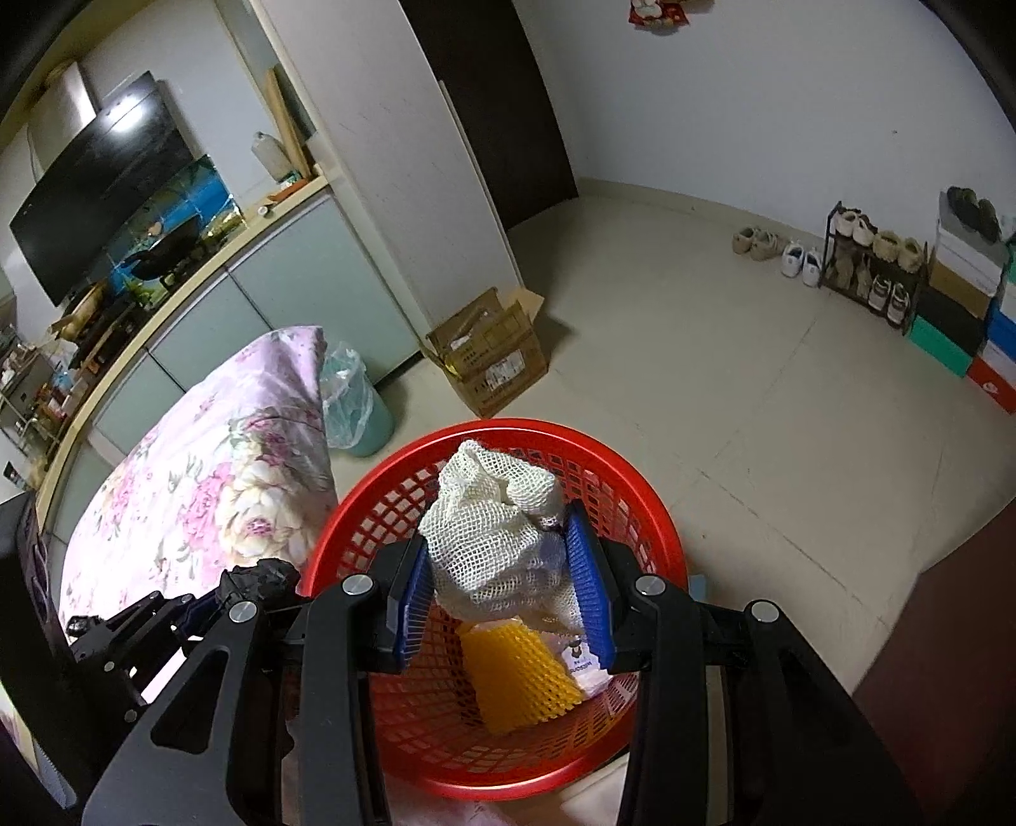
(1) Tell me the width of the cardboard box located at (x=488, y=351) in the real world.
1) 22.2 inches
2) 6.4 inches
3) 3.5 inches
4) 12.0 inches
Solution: 4) 12.0 inches
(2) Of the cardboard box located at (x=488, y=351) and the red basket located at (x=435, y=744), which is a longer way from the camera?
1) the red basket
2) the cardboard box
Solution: 2) the cardboard box
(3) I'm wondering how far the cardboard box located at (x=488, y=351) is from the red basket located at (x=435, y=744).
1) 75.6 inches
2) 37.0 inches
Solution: 2) 37.0 inches
